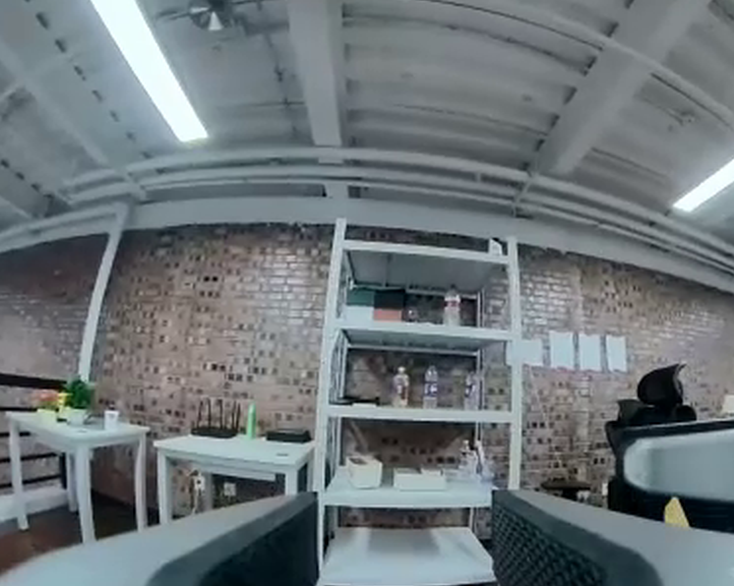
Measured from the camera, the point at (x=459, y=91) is 1.8 meters away.
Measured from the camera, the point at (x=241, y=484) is 1.7 meters away.
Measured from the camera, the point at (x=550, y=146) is 1.9 meters away.
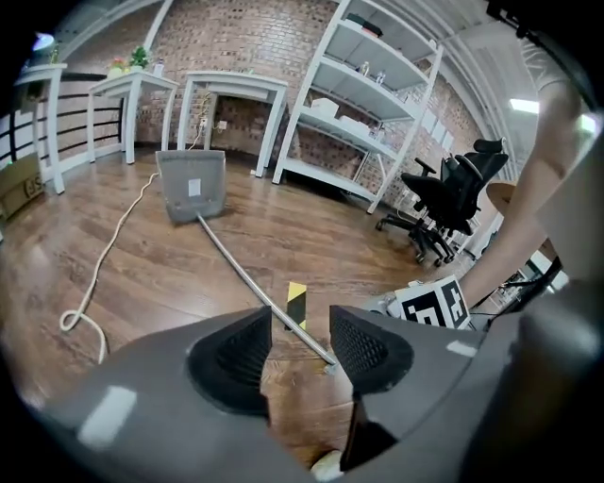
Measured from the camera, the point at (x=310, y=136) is 1.4 meters away.
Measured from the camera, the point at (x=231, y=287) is 0.3 meters away.
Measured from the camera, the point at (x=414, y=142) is 1.5 meters away.
